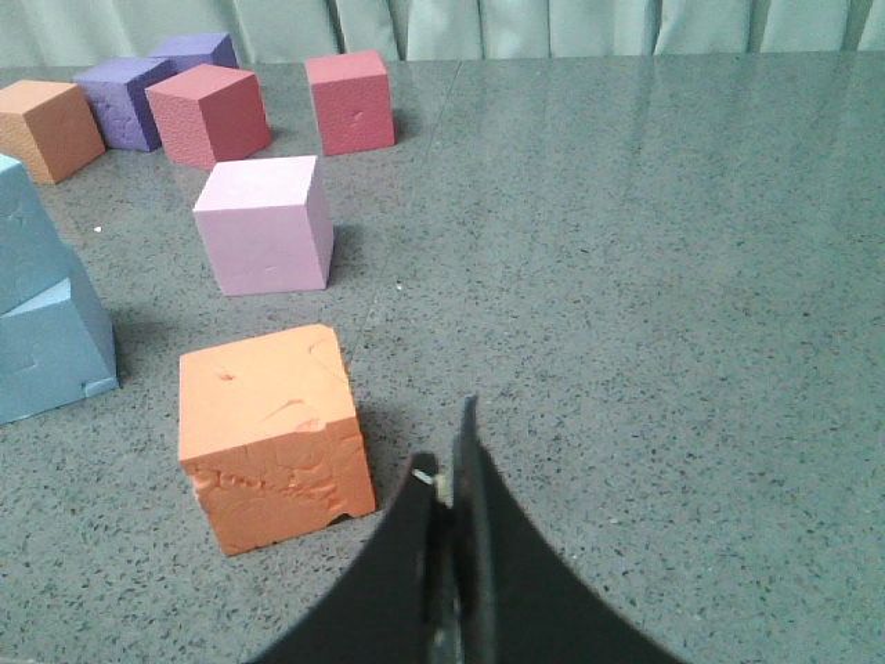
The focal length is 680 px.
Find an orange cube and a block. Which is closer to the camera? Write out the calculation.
Orange cube: at (47, 123), depth ≈ 53.5 cm
Block: at (271, 453), depth ≈ 24.7 cm
Depths: 24.7 < 53.5
Closer: block
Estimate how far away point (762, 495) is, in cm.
27.9
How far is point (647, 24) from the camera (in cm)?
67.7
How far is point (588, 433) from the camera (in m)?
0.310
